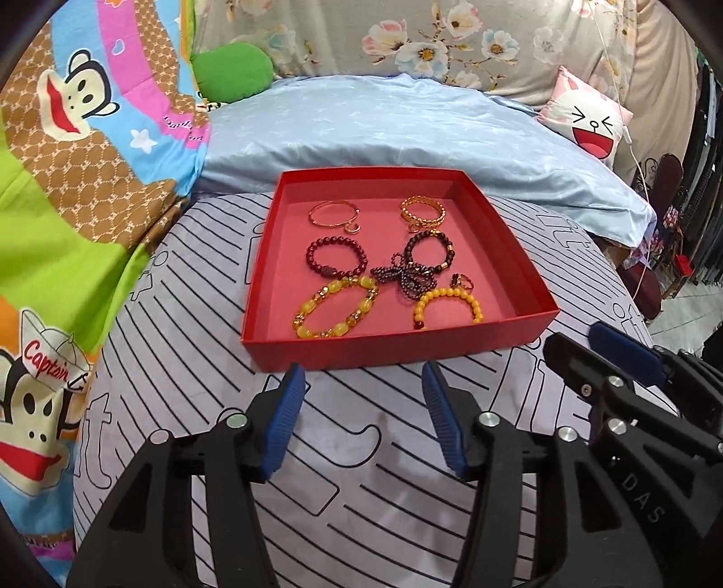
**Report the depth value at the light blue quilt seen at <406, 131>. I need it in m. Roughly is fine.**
0.47 m

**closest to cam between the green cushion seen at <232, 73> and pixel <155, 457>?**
Pixel <155, 457>

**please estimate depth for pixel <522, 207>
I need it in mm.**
376 mm

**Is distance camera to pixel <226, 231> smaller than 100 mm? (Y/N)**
N

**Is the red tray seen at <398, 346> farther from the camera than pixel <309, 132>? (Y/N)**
N

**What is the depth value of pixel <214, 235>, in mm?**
312 mm

